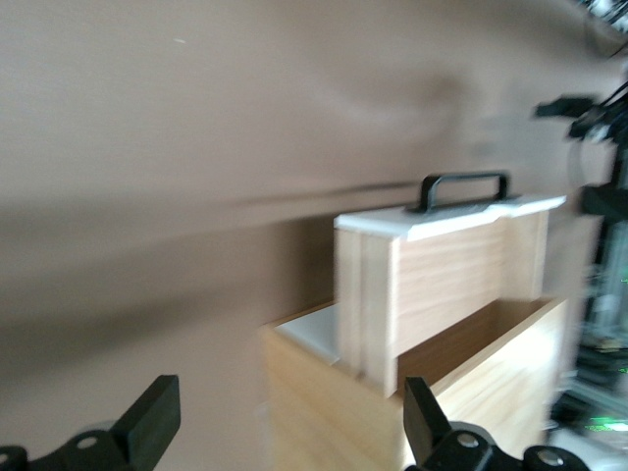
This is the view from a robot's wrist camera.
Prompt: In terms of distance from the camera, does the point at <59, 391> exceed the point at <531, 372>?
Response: No.

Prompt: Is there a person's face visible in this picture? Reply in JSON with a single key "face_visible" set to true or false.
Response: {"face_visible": false}

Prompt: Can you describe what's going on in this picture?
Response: A pale wooden box-like structure stands near a plain beige wall, with a narrower wooden piece on it that has a white top and a black handle. Two black gripper fingers reach in from the bottom edge. On the right there is some blurry dark equipment with cables and small green lights.

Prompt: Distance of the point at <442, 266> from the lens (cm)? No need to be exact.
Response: 46 cm.

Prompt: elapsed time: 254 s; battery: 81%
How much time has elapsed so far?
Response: 254 s

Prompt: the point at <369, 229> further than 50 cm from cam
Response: No.

